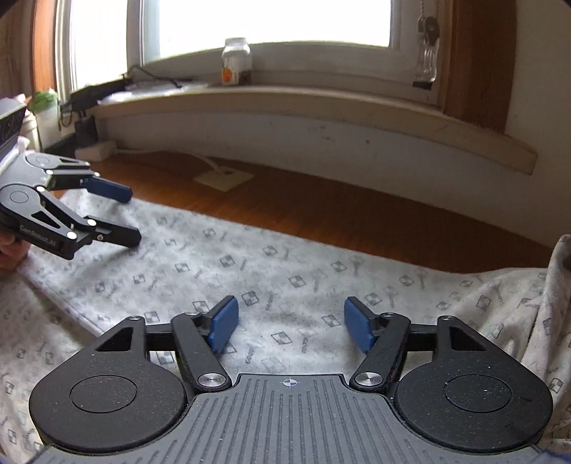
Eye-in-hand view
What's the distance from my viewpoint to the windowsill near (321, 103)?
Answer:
approx. 25.3 cm
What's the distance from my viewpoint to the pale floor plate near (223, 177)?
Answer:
approx. 33.7 cm
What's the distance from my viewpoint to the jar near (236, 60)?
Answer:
approx. 33.6 cm
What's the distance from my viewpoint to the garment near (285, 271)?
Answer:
approx. 17.9 cm
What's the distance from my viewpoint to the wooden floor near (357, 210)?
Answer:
approx. 27.3 cm
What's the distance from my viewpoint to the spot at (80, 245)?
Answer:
approx. 14.4 cm
